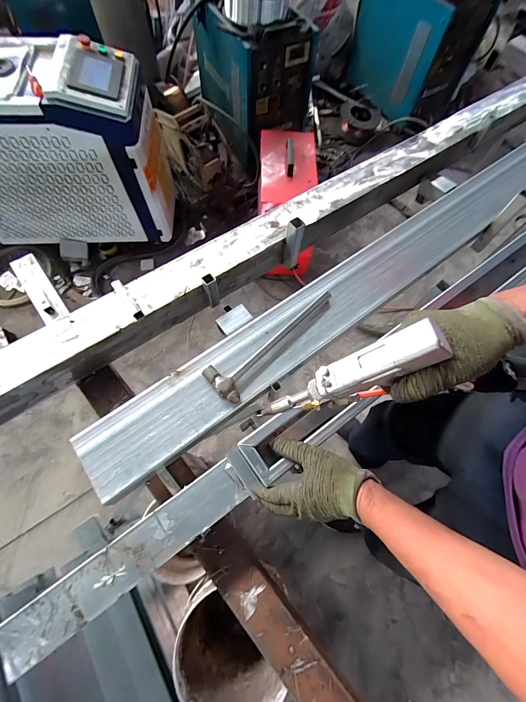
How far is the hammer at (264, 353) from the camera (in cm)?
69.4
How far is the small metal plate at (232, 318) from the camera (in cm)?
73.4
